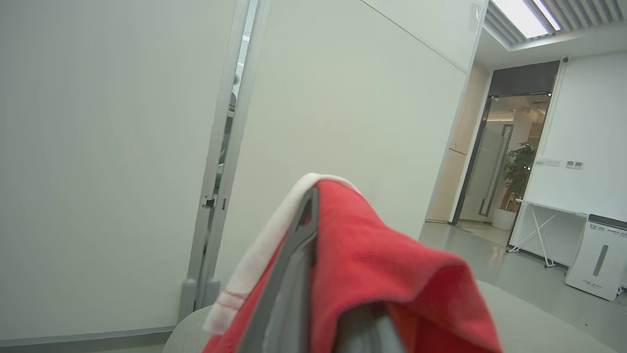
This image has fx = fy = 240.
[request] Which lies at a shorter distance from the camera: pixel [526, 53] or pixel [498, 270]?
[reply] Pixel [498, 270].
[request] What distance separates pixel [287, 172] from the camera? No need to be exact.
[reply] 80 centimetres.
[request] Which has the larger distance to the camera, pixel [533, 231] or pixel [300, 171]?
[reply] Pixel [533, 231].
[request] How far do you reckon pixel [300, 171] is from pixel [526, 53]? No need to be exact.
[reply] 369 centimetres.
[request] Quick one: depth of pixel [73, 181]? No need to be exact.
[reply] 55 centimetres.
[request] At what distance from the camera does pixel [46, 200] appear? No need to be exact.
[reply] 53 centimetres.
